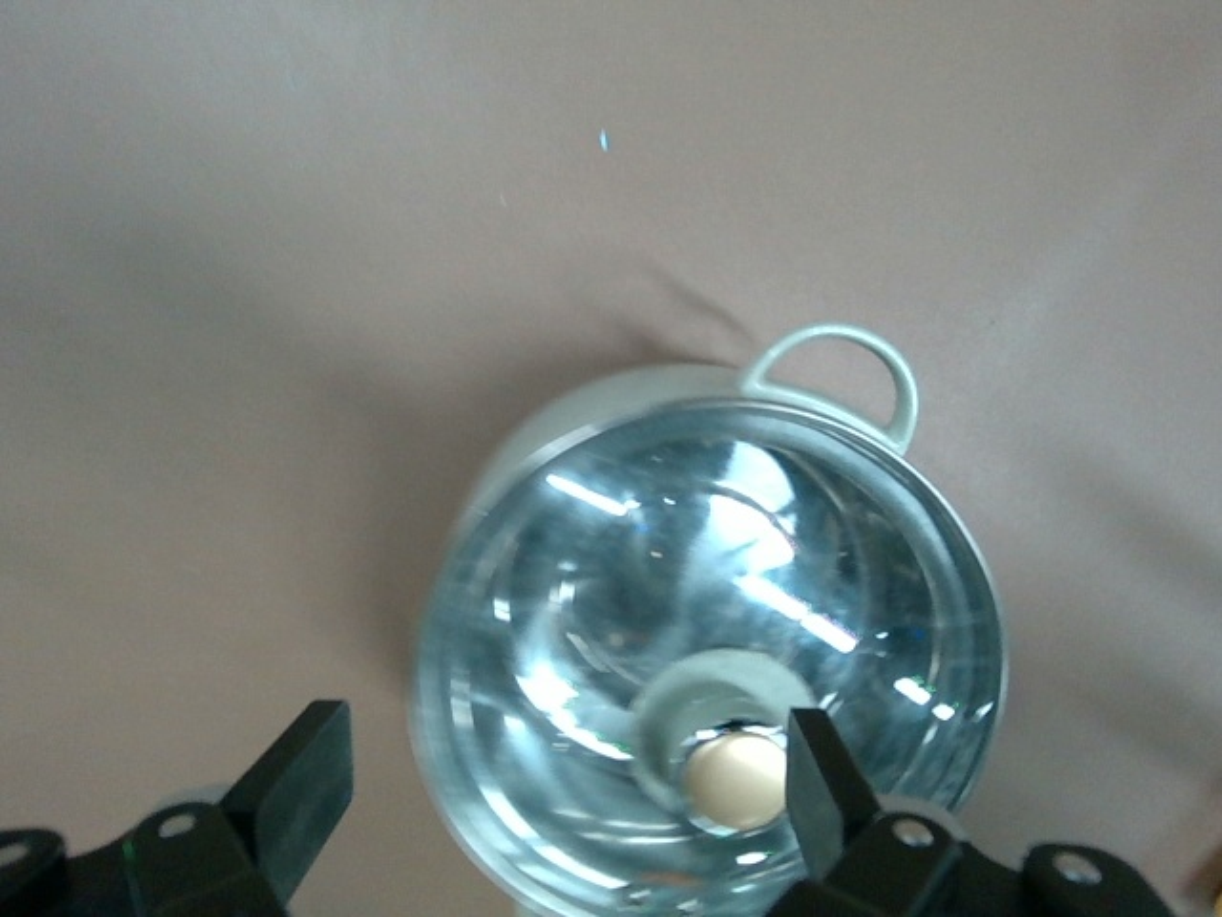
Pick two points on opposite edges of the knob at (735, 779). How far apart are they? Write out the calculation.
Physical size ≈ 3.3 cm
Edges: (735, 732), (735, 830)
Size in the image = 830 − 732 = 98 px
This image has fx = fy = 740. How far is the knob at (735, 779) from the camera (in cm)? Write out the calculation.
Depth = focal length × physical size ÷ size in the image = 740 × 3.3 ÷ 98 = 24.9 cm
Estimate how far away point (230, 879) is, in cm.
8.7
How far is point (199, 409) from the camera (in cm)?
39.8
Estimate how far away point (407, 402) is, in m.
0.402
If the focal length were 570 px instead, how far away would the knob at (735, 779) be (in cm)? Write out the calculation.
Depth = focal length × physical size ÷ size in the image = 570 × 3.3 ÷ 98 = 19.2 cm
